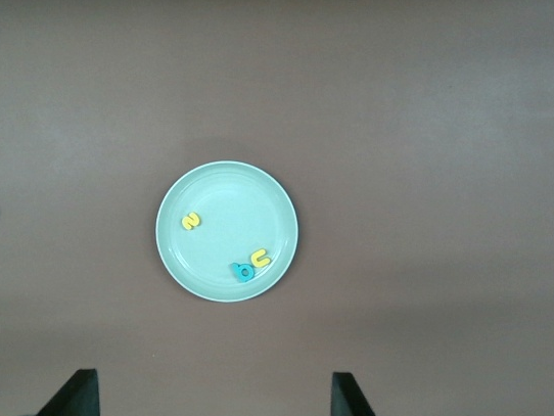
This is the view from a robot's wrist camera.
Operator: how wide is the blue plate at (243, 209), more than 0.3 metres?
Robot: no
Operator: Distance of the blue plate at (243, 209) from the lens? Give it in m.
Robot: 0.568 metres
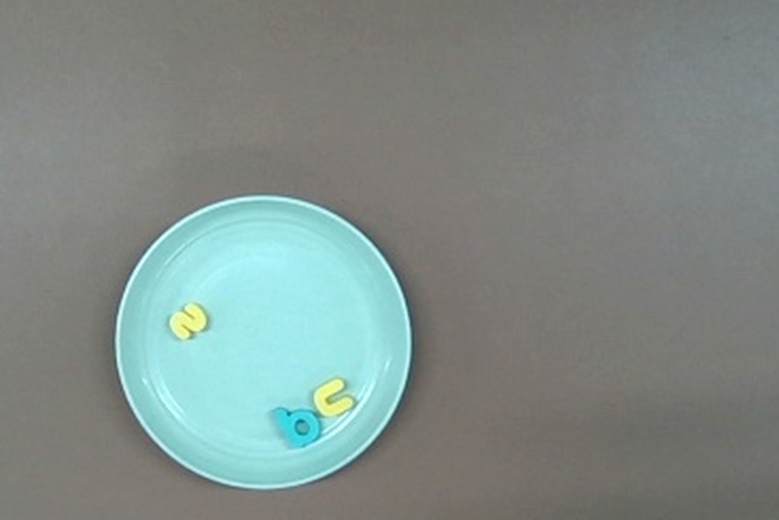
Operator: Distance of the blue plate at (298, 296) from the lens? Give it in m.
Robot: 0.568 metres
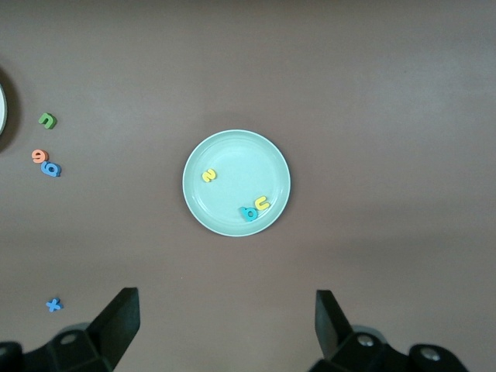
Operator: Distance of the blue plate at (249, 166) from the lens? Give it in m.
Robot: 0.568 metres
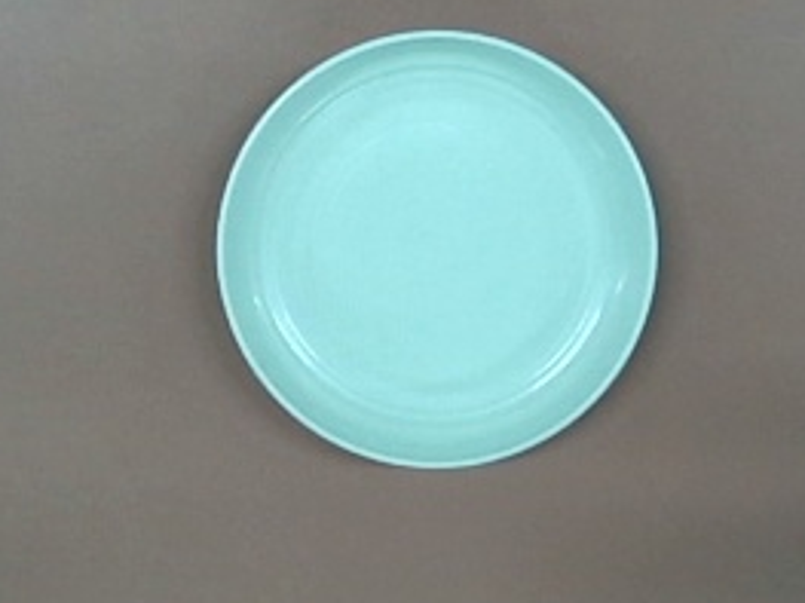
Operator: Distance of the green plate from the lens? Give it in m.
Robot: 0.554 metres
